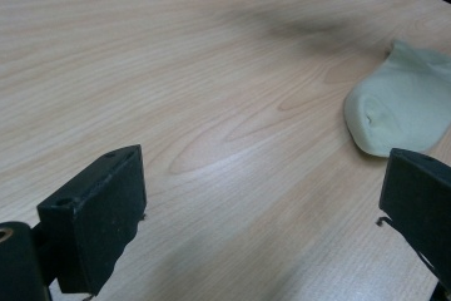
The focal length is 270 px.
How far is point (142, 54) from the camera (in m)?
0.202
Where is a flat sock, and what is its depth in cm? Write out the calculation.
Position in the image: (411, 113)
Opposite edges: (373, 73), (442, 134)
Span in the image = sqrt((442 - 373)^2 + (134 - 73)^2) = 92 px
Physical span: about 7.2 cm
Distance = focal length * physical span / span in the image = 270 * 7.2 / 92 = 21.1 cm
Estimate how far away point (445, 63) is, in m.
0.267
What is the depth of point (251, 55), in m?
0.226
